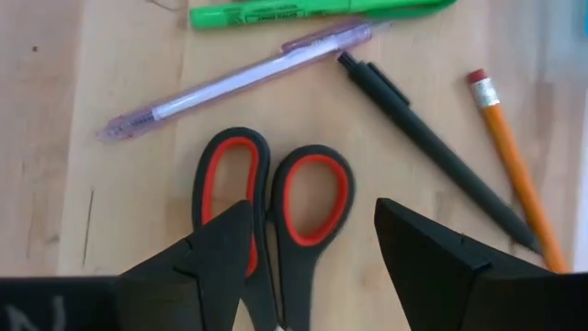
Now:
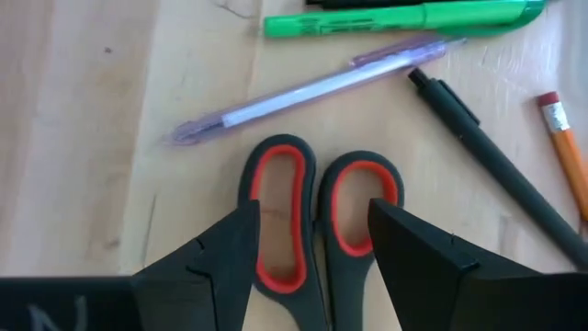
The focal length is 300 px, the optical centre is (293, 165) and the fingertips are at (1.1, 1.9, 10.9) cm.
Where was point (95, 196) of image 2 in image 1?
[30, 193]
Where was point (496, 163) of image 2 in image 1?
[428, 141]
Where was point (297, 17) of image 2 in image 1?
[223, 7]
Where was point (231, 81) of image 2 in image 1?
[163, 74]
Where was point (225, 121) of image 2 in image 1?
[157, 114]
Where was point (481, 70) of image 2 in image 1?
[411, 50]
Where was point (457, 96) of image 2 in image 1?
[386, 77]
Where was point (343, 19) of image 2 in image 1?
[266, 7]
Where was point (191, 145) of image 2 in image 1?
[125, 139]
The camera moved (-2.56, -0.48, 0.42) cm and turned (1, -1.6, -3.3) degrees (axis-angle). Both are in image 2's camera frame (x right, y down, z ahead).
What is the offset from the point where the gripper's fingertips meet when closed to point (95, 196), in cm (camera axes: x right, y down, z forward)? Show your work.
Same point in image 1: (30, 193)
Lens distortion: small
With the camera's turn undone = (30, 193) rotated by (-1, 1.6, 3.3) degrees = (43, 183)
Disparity in x = 43 − 95 = -52 px
Pixels from centre = 43 − 293 = -250 px
Depth = (focal length × move right − pixels from centre × move ahead) ÷ disparity = (300 × (-2.56) − (-250) × 0.42) ÷ (-52) = (-768 − (-105)) ÷ (-52) = -663 ÷ (-52) = 12.8 cm
Right of the camera ≈ -8.6 cm
Down from the camera ≈ 1.4 cm
Offset = (right, down, depth) − fingertips = (-8.6, 1.4, 12.8) − (1.1, 1.9, 10.9) = (-9.7, -0.5, 1.9) cm
Between the fingers? no
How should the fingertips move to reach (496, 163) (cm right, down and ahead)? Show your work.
Same point in image 1: (428, 141)
Lens distortion: small
With the camera's turn undone = (428, 141) rotated by (-1, 1.6, 3.3) degrees = (439, 154)
Disparity in x = 439 − 496 = -57 px
Pixels from centre = 439 − 293 = 146 px
Depth = (focal length × move right − pixels from centre × move ahead) ÷ disparity = (300 × (-2.56) − 146 × 0.42) ÷ (-57) = (-768 − 61.32) ÷ (-57) = -829.32 ÷ (-57) = 14.5 cm
Right of the camera = (x − centre x) × depth ÷ focal length = (496 − 293) × 14.5 ÷ 300 = 9.8 cm
Down from the camera = (y − centre y) × depth ÷ focal length = (163 − 165) × 14.5 ÷ 300 = -0.1 cm
Offset = (right, down, depth) − fingertips = (9.8, -0.1, 14.5) − (1.1, 1.9, 10.9) = (8.7, -2.0, 3.6) cm
Between the fingers? no
